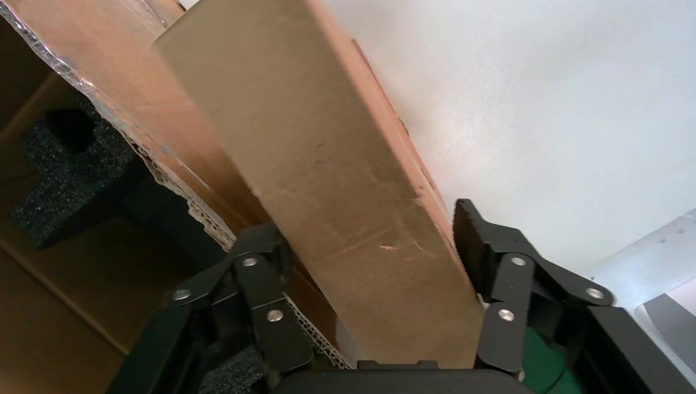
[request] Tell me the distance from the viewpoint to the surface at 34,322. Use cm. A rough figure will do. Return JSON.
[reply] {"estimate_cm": 35}
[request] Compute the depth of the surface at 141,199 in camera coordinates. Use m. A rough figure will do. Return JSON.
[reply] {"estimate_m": 0.44}
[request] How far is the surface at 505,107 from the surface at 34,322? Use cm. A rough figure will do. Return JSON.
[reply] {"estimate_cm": 51}
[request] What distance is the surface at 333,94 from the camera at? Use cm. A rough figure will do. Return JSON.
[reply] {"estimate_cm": 12}
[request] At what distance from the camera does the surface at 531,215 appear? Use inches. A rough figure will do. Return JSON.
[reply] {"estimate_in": 15}
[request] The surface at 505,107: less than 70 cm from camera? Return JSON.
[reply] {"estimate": true}
